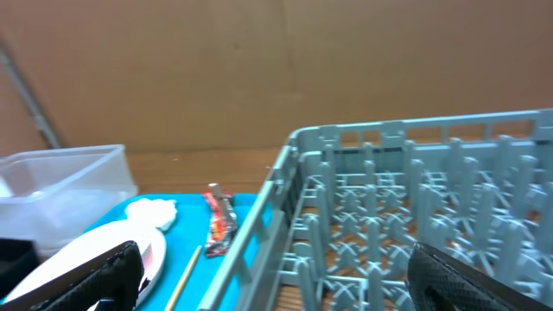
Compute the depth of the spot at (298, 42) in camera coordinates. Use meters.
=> 0.543 m.
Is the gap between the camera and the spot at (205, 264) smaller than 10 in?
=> Nope.
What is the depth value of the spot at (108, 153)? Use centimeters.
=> 54.3 cm.
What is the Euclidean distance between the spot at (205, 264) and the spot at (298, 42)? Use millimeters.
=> 425 mm.
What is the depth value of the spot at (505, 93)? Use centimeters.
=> 48.4 cm.
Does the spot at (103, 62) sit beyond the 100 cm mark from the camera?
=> Nope.
